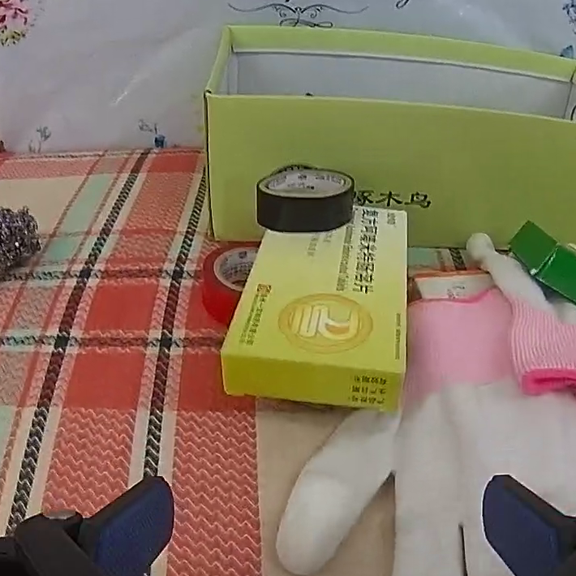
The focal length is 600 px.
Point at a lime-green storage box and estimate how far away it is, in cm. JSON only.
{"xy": [463, 134], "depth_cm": 29.7}
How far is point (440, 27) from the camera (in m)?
0.405
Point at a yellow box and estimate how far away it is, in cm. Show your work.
Position in the image: (319, 324)
Edge pixels: (243, 295), (405, 311)
Size in the image = sqrt((405 - 243)^2 + (311 - 295)^2) = 163 px
True size ≈ 6.4 cm
Depth = focal length * true size / size in the image = 600 * 6.4 / 163 = 23.6 cm
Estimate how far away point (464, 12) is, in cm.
39.7
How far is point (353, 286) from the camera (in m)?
0.246
